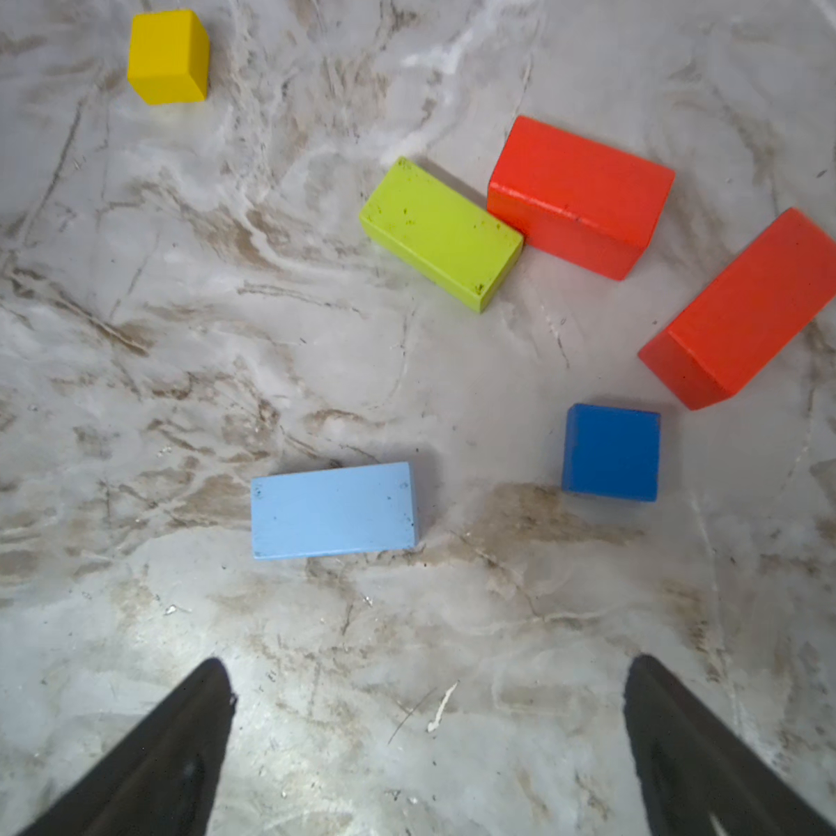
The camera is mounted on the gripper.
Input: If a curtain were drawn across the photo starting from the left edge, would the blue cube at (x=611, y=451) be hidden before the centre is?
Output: no
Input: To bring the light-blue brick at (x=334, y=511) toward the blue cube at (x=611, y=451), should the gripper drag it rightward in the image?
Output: yes
